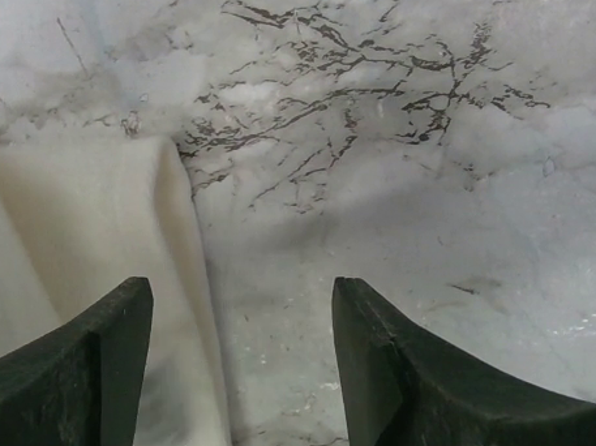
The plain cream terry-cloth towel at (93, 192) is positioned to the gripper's left.
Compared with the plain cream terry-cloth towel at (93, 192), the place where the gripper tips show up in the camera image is lower.
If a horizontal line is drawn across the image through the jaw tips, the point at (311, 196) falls above it.
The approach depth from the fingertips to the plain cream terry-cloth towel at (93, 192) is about 5.7 cm.
